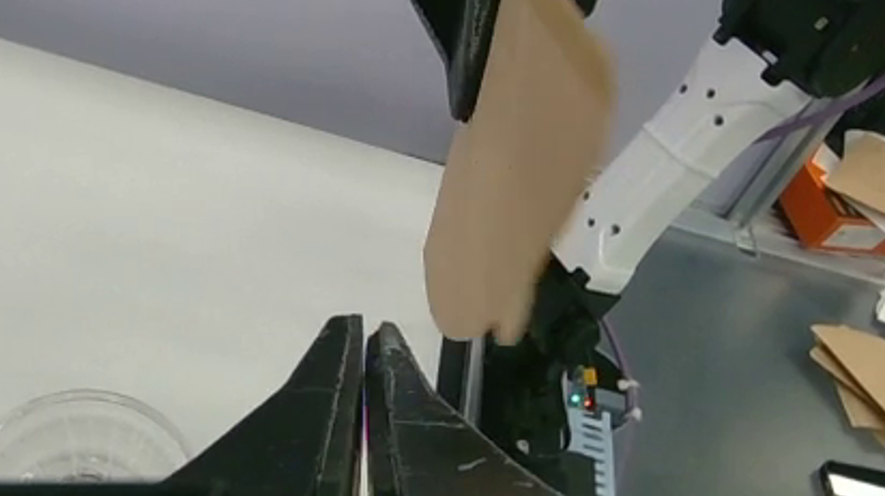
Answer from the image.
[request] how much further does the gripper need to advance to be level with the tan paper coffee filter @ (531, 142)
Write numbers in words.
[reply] two centimetres
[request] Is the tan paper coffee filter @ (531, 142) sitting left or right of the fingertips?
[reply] right
